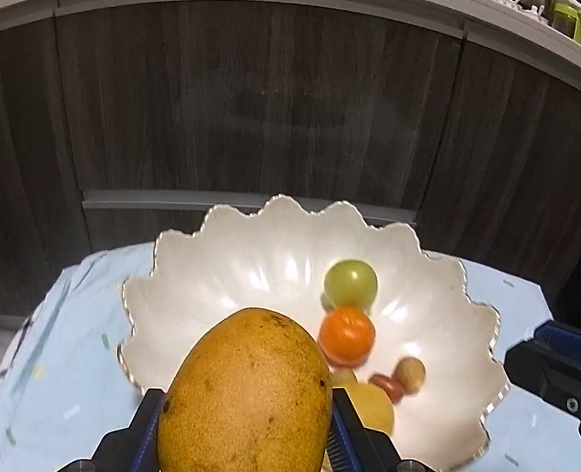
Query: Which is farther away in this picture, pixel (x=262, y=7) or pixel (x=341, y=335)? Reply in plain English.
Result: I'd go with pixel (x=262, y=7).
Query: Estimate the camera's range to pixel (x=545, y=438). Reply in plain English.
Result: It's 24.9 cm away.
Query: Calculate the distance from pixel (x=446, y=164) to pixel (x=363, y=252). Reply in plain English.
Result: Straight line: 32.5 cm.
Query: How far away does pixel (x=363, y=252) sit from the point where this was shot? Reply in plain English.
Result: Maybe 36.8 cm.
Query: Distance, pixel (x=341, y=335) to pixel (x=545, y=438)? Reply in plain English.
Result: About 21.6 cm apart.
